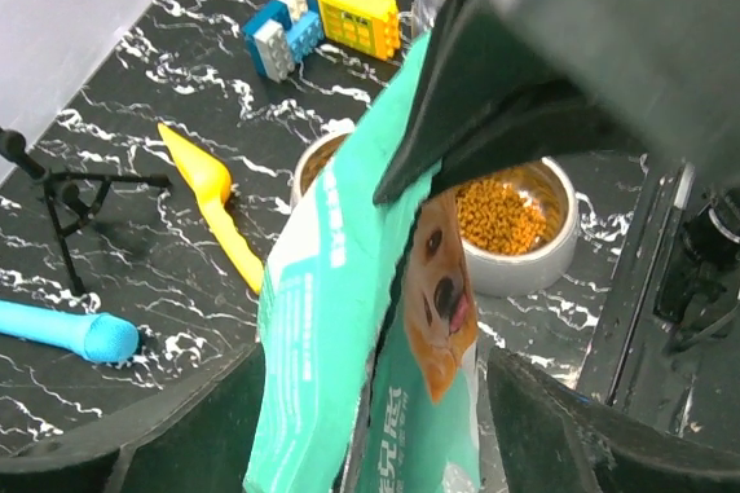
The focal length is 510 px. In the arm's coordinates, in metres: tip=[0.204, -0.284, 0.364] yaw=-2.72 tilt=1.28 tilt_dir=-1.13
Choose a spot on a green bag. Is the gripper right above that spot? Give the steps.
Green bag: pixel (362, 475)
Spot straight below the gripper: (379, 375)
Offset right in the picture ≈ -0.004 m
Offset up in the picture ≈ -0.031 m
Picture right, in the arm's axes = (cos(yaw), sin(yaw)) = (cos(-2.72), sin(-2.72)) = (-0.912, -0.409)
Picture up, in the arm's axes = (-sin(yaw), cos(yaw)) = (0.409, -0.912)
Move = offset right × picture right + offset up × picture up = -0.004 × (-0.912, -0.409) + (-0.031) × (0.409, -0.912) = (-0.009, 0.030) m
Goal = tip + move = (0.204, -0.284) + (-0.009, 0.030) = (0.195, -0.254) m
Length of the move = √((-0.009)² + 0.030²) = 0.031 m
Lined up (within 0.02 m)? 0.031 ≥ 0.02, so no
